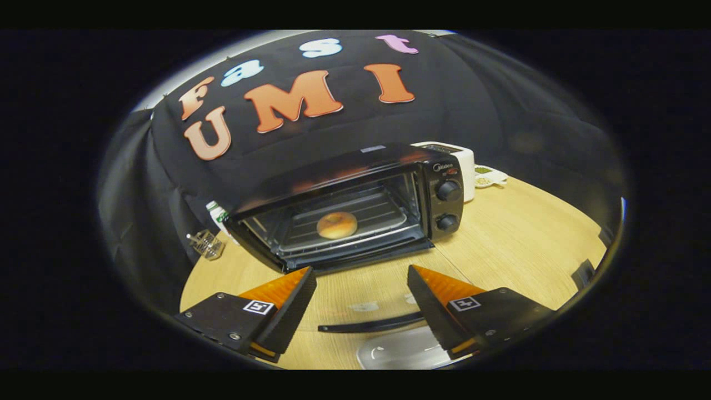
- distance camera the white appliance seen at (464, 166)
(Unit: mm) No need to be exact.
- 346 mm.
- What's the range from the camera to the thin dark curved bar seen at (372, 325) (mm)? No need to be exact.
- 207 mm.
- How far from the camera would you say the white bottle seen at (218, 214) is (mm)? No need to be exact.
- 443 mm.
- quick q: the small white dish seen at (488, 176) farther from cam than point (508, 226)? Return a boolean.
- True
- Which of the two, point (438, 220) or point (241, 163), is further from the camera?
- Point (241, 163).
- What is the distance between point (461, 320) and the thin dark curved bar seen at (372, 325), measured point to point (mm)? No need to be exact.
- 202 mm.
